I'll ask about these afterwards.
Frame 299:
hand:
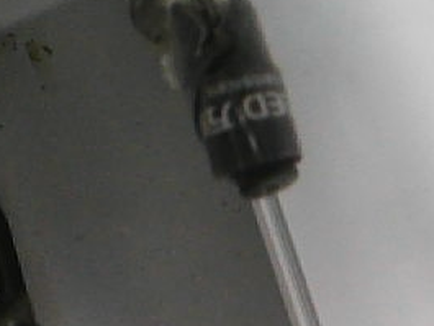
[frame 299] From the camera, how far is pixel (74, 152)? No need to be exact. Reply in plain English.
Maybe 1039 millimetres.
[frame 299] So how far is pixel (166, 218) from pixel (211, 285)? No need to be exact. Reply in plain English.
Straight line: 102 millimetres.
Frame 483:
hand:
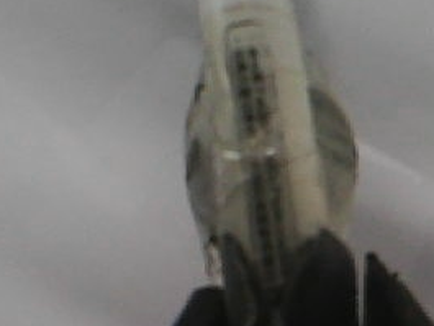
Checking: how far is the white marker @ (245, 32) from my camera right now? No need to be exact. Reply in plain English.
The depth is 127 millimetres.
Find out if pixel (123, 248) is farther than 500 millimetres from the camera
No
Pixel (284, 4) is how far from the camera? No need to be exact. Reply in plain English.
The depth is 131 millimetres.
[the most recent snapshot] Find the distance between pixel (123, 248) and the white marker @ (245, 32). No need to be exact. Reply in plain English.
129 millimetres or so.
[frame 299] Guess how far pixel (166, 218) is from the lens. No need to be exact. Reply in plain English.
The camera is 1028 millimetres from pixel (166, 218).
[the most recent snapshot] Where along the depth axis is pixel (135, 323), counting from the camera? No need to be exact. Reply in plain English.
Maybe 256 millimetres.
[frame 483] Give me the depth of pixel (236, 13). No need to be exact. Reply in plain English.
Maybe 129 millimetres.
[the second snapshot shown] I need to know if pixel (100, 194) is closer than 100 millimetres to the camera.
No
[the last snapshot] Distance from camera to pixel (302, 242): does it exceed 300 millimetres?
No
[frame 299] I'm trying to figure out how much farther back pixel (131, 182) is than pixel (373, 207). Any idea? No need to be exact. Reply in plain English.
Just about 711 millimetres.
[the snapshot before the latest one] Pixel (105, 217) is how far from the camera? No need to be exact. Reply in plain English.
Its depth is about 1027 millimetres.
